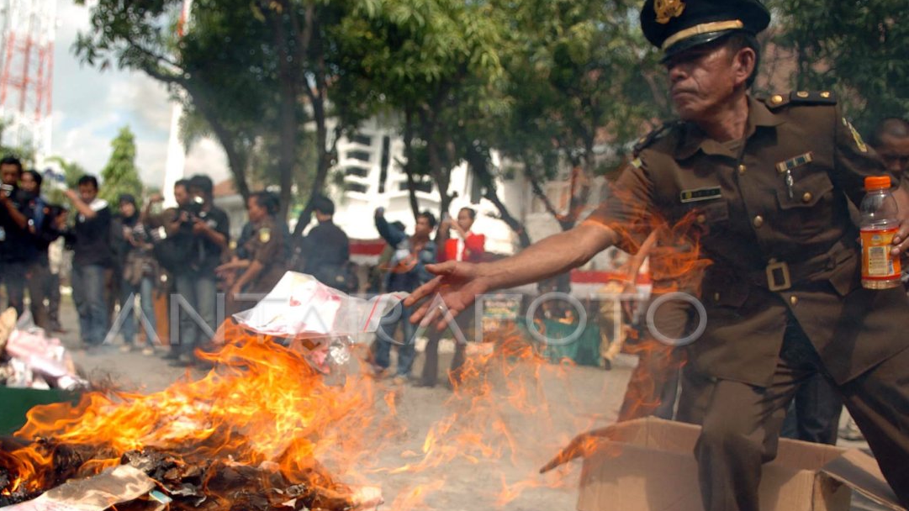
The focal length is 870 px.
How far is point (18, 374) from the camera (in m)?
5.777
